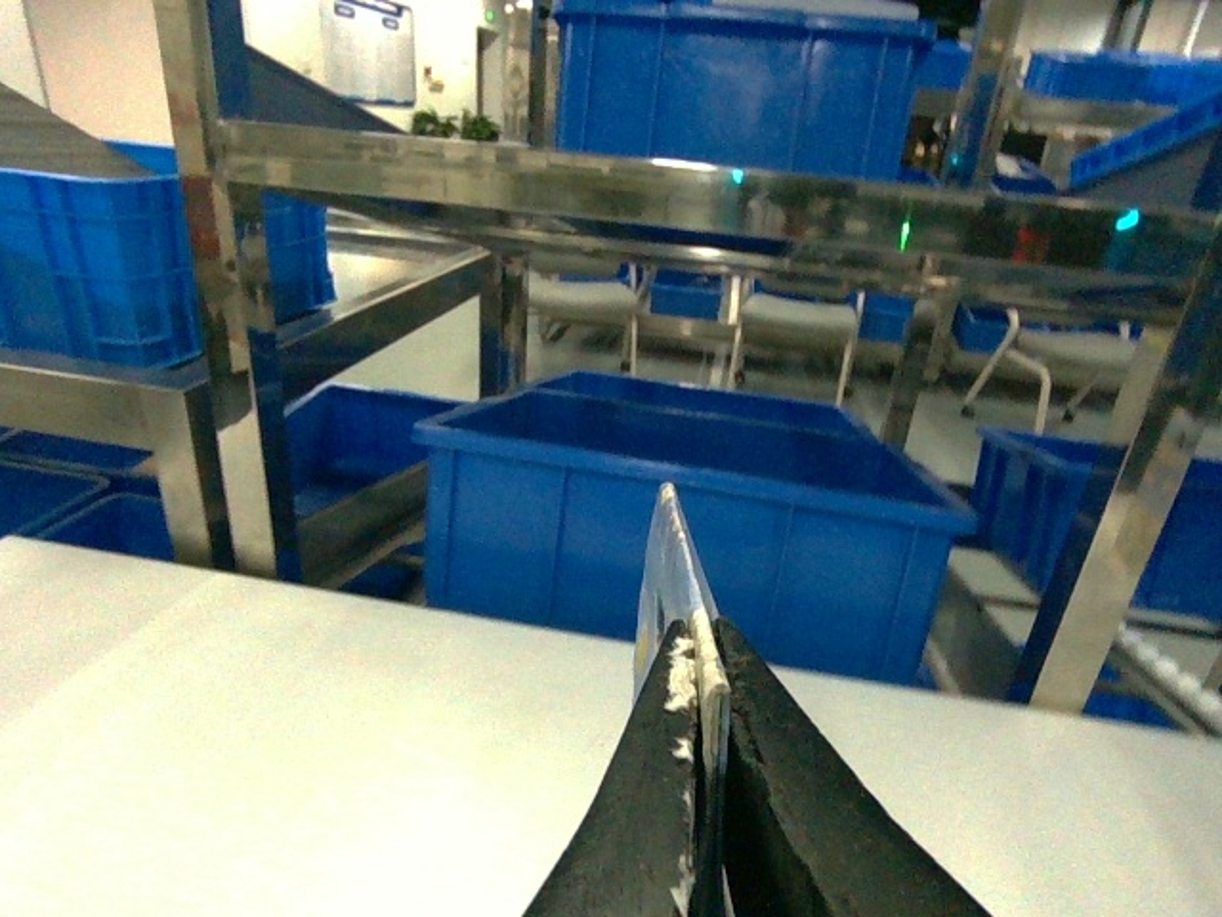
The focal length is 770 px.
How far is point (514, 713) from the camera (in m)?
0.531
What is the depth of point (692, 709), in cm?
7.9
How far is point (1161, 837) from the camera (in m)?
0.478
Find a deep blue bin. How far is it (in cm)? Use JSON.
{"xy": [825, 533], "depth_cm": 63.1}
